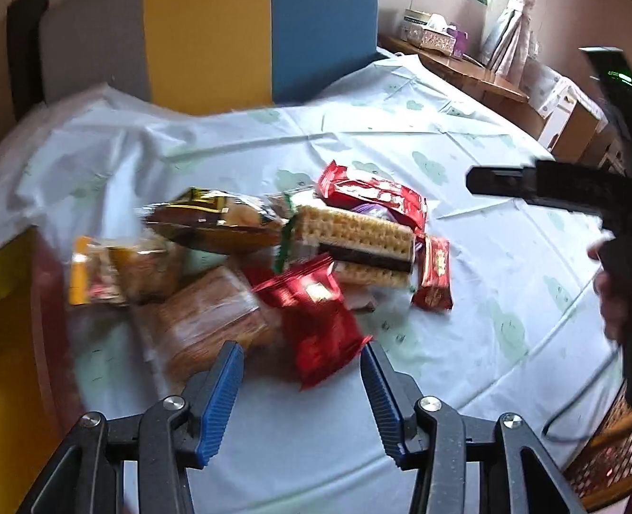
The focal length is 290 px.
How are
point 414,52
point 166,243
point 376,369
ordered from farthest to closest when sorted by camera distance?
1. point 414,52
2. point 166,243
3. point 376,369

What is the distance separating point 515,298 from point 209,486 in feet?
1.003

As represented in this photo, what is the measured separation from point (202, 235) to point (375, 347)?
139 mm

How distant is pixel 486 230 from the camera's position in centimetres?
30.1

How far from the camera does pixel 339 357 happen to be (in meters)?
0.178

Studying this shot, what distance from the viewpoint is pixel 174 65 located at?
2.133 ft

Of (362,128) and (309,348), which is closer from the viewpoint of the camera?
(309,348)

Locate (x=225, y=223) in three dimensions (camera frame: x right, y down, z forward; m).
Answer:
(-0.062, -0.023, 0.192)

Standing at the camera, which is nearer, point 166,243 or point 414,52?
point 166,243

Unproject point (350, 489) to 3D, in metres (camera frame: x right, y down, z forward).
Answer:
(0.023, 0.138, 0.134)

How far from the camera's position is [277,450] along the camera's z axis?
0.145 meters

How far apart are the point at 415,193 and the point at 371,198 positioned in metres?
0.071

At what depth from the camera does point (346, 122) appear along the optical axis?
15.63 inches

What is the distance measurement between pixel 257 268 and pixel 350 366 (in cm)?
9.6

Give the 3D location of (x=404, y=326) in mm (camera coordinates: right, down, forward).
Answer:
(67, 52, 211)

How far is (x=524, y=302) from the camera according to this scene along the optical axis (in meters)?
0.242

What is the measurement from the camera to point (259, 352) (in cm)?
18.2

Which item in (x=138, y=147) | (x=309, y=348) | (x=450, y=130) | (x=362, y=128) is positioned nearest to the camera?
(x=309, y=348)

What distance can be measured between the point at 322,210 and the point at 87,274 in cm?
18.2

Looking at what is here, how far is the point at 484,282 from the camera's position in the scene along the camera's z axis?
0.250 meters

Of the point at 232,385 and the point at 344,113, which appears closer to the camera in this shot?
the point at 232,385

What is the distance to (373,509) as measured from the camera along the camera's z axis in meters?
0.126

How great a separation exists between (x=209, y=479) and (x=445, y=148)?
488 millimetres
